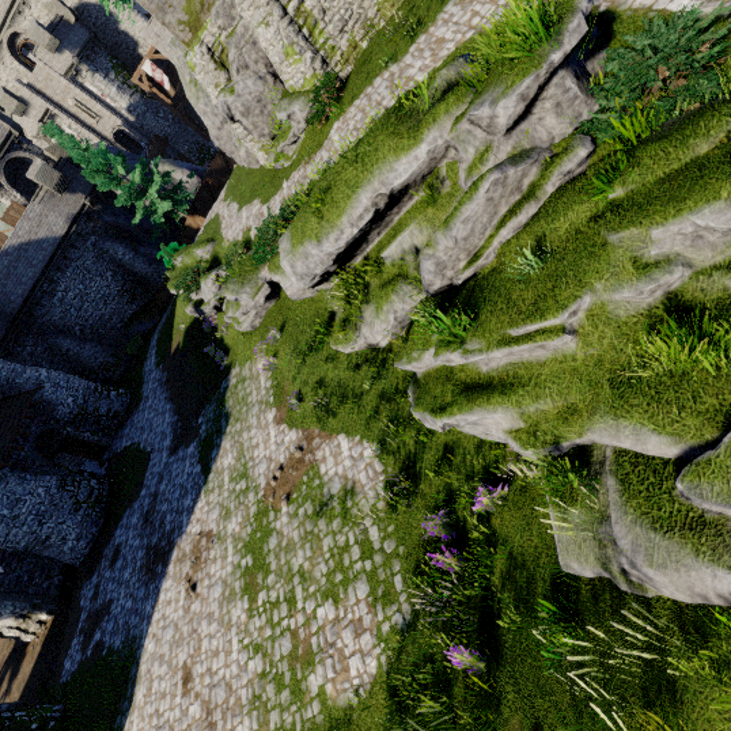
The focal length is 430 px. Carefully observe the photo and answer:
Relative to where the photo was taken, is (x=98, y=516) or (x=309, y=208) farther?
(x=98, y=516)

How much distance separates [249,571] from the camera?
12.9 m

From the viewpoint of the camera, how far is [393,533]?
992 cm

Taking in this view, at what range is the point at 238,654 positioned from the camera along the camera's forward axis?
461 inches

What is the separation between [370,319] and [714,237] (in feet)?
27.0

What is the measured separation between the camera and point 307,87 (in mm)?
16931

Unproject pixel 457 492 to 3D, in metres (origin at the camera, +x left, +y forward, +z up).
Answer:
(-1.85, 8.73, -2.56)

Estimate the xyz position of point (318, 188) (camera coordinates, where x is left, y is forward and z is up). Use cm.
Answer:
(123, 1146, 466)

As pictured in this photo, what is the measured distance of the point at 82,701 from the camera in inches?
683

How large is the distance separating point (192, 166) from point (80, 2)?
2222 cm

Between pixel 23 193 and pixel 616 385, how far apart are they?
47679 mm

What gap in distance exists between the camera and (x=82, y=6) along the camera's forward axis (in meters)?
42.3

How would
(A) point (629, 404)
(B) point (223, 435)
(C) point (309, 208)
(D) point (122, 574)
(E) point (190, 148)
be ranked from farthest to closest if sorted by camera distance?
(E) point (190, 148) → (D) point (122, 574) → (B) point (223, 435) → (C) point (309, 208) → (A) point (629, 404)

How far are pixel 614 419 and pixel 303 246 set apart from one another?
932cm

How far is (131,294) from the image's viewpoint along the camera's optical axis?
1429 inches

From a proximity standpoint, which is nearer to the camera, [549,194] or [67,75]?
[549,194]

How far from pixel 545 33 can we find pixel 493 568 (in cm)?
889

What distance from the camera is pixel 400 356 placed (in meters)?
10.2

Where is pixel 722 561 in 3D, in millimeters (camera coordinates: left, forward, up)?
(-3458, 4170, -1902)

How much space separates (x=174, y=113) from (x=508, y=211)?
49.1 m

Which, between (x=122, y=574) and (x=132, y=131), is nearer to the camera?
(x=122, y=574)

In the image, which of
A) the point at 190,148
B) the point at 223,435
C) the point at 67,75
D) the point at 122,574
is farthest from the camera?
the point at 190,148

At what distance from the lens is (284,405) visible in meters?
15.4
